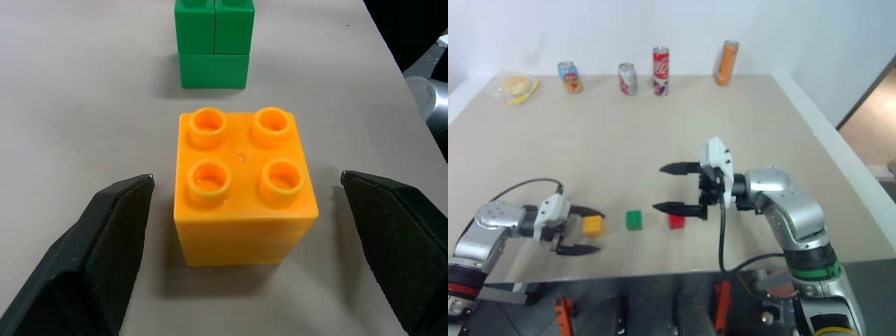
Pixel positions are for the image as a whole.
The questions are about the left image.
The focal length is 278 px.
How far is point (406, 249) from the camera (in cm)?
6.6
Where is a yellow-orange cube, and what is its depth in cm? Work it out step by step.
Pixel: (243, 186)
Edges: (175, 188), (311, 183)
Size in the image = sqrt((311 - 175)^2 + (188 - 183)^2) = 136 px
Physical size ≈ 3.4 cm
Depth = focal length * physical size / size in the image = 278 * 3.4 / 136 = 6.9 cm
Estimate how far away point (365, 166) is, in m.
0.115
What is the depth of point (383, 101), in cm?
14.0
